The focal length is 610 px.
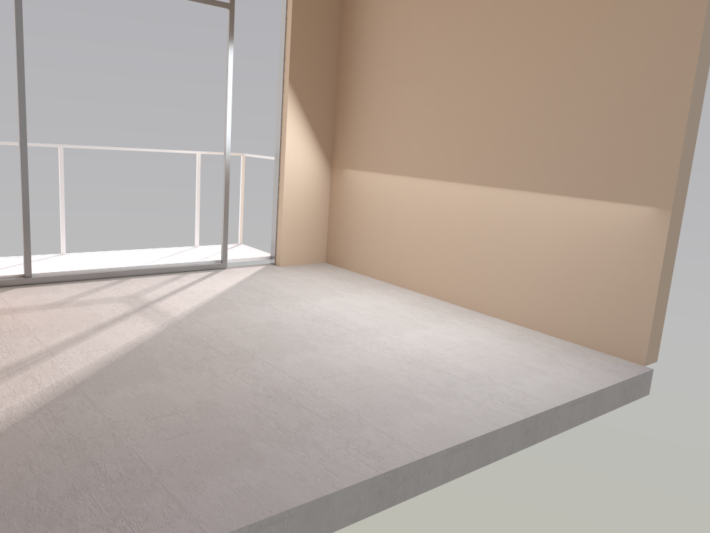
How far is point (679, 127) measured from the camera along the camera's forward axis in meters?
3.73

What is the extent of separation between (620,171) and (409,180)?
197 centimetres

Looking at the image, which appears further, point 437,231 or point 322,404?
point 437,231

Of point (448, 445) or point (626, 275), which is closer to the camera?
point (448, 445)

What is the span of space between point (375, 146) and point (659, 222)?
278 cm

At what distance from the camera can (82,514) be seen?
2.08 metres

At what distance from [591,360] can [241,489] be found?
8.69 feet

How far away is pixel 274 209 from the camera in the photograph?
6237 millimetres

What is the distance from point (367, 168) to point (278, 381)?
3123mm

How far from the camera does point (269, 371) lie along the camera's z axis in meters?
3.46

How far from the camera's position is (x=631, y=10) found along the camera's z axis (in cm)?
391

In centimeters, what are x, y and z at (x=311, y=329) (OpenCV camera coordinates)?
(-30, 44, 428)

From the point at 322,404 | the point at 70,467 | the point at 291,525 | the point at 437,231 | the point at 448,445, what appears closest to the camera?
the point at 291,525

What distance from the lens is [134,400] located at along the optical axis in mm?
2980

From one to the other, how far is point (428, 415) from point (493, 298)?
2.07m

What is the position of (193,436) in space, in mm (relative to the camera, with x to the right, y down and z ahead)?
(-702, 738, 2666)

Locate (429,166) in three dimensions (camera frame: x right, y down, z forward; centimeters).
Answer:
(65, -87, 535)

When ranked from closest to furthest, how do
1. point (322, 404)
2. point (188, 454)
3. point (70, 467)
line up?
point (70, 467) → point (188, 454) → point (322, 404)

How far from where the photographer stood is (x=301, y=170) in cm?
620

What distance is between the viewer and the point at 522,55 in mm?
4547

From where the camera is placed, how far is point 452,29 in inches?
198

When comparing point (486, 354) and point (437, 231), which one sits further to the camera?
point (437, 231)

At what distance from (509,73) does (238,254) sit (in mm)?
3211
